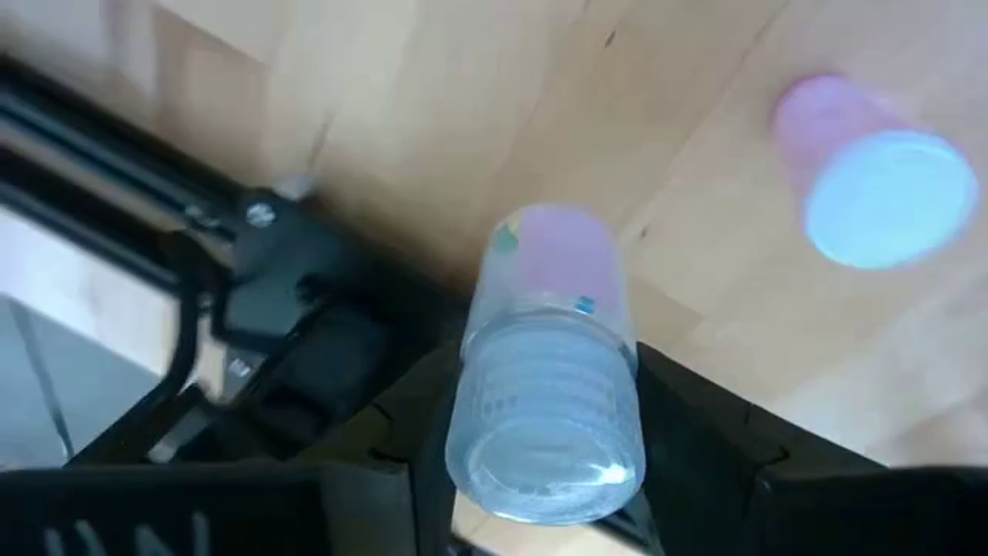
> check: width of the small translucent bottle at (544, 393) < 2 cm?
No.
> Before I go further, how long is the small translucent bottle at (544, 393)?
6.6 cm.
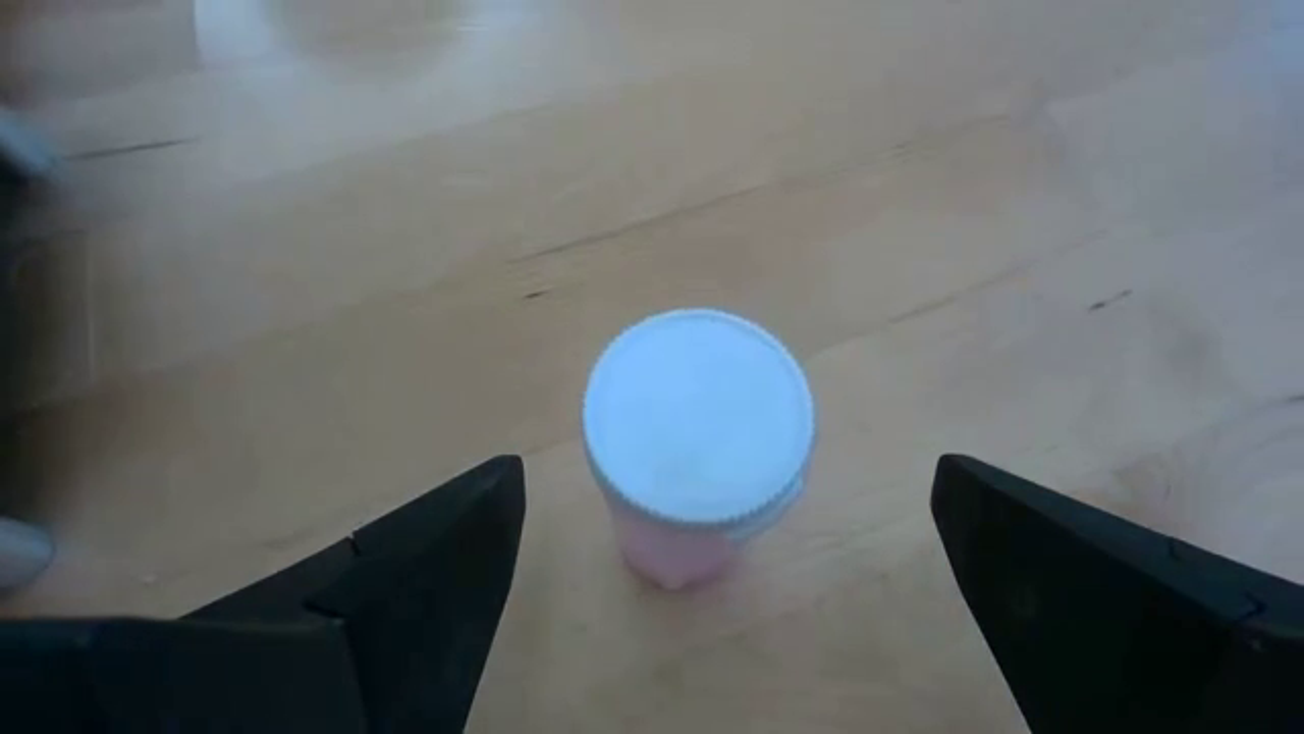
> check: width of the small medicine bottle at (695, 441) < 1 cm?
No.
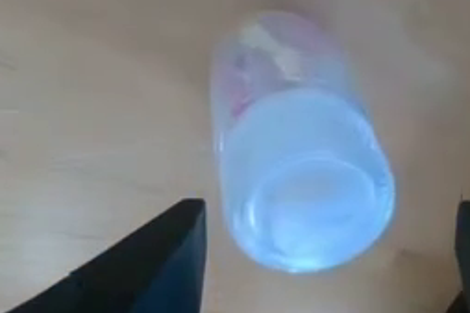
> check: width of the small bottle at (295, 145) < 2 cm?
No.
